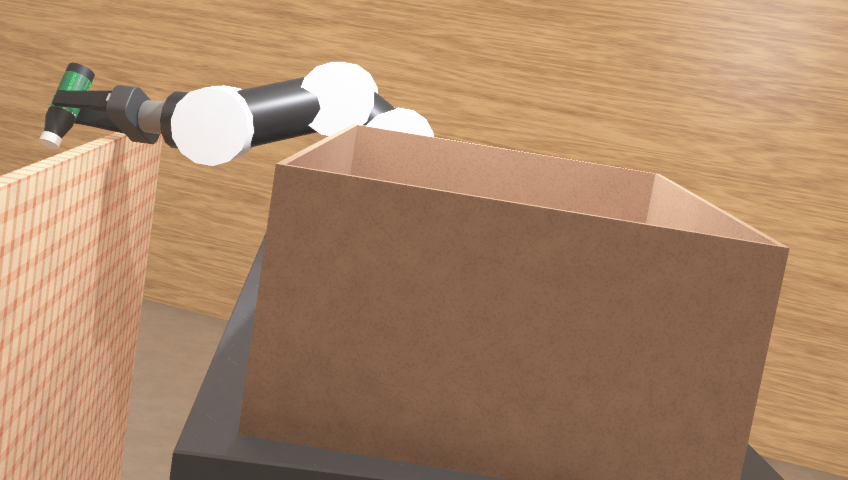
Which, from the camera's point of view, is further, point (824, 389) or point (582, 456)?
point (824, 389)

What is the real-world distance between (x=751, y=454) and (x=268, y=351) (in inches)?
19.05

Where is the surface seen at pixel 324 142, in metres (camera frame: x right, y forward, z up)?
(-0.099, 1.135, 0.097)

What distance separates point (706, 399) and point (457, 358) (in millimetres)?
198

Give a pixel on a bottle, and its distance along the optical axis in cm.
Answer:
[65,115], 169.5 cm

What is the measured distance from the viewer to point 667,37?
3833 mm

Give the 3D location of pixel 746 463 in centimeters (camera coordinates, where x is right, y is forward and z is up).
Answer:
(29.8, 105.4, -20.6)

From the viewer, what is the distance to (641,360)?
2.931ft

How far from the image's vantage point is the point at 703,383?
89.4cm

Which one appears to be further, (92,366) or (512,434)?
(92,366)

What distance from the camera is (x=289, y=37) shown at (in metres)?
4.294

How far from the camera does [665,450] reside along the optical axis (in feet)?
2.965

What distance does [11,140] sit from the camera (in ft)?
15.614

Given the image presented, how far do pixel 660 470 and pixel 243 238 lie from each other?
364.9cm

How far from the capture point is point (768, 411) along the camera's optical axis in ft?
12.598

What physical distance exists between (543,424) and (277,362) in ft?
0.710

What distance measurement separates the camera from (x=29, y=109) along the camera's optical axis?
4714mm

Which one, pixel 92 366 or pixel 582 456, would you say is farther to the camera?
pixel 92 366
